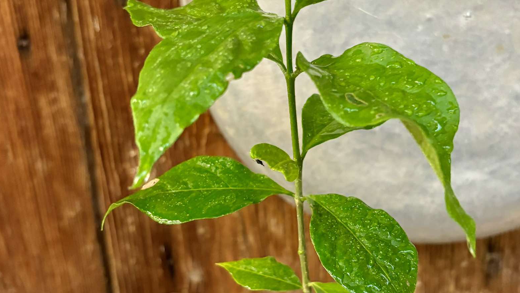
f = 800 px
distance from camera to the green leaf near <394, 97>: 244 millimeters
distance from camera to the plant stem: 299 millimeters
